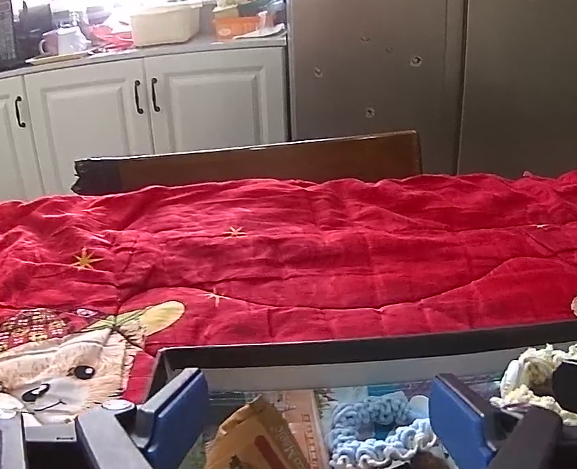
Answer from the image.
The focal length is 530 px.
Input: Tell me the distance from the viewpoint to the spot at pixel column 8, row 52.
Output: 157.1 cm.
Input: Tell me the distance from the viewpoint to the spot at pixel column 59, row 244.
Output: 45.3 cm.
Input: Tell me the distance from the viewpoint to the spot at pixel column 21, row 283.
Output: 40.0 cm.
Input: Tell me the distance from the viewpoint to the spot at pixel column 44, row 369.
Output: 31.4 cm.
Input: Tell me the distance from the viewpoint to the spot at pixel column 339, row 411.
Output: 26.8 cm.
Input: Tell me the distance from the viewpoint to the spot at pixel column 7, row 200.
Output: 180.0 cm.
